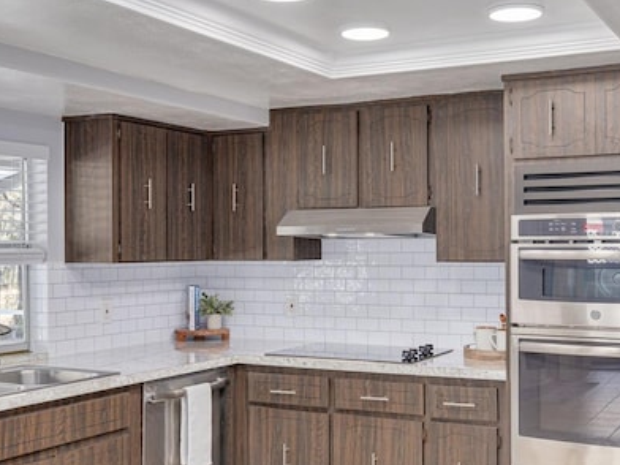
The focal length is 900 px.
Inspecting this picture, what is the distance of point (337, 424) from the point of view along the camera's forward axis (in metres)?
4.52

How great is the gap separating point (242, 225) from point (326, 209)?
594mm

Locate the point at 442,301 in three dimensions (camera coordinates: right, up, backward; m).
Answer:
(0.74, -0.39, -5.00)

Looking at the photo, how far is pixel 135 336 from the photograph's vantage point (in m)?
5.31

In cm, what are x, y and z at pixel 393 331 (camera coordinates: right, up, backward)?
(48, -57, -516)

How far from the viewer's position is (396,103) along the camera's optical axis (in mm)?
4750

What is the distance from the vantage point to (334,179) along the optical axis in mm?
4953

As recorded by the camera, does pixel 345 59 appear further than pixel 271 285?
No

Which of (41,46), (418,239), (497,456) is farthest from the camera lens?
(418,239)

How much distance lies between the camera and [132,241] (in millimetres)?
4820

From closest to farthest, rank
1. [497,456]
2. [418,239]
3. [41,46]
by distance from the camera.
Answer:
1. [41,46]
2. [497,456]
3. [418,239]

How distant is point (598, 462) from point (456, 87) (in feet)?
6.20

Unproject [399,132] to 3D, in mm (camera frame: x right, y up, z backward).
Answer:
(473, 530, -4749)

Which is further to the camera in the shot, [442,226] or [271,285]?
[271,285]

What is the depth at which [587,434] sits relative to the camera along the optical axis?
12.7 ft

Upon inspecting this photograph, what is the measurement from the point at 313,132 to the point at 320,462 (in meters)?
1.79

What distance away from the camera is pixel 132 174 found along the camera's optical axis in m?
4.82

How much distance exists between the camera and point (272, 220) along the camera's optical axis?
520 centimetres

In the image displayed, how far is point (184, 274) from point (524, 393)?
8.30 feet

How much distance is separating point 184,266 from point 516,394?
2505 millimetres

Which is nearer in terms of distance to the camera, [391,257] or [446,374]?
[446,374]

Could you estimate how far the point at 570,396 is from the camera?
154 inches

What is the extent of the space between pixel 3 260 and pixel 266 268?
5.45 feet
